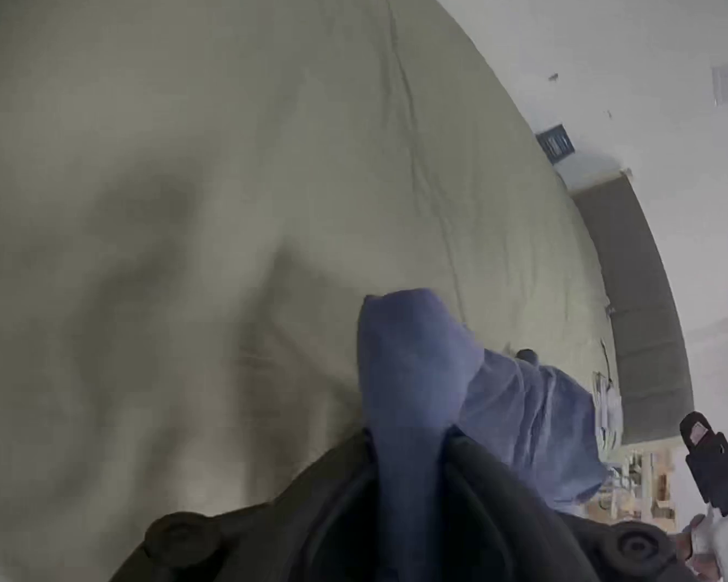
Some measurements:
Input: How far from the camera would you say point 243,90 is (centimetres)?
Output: 14.0 centimetres.
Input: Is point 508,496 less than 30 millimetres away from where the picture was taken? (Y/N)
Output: N.
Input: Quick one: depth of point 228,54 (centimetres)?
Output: 13.4 centimetres.
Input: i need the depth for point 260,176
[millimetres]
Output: 142 millimetres.
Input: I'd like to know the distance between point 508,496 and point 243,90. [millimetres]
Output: 204 millimetres.
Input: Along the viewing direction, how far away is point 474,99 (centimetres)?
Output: 43.2 centimetres.
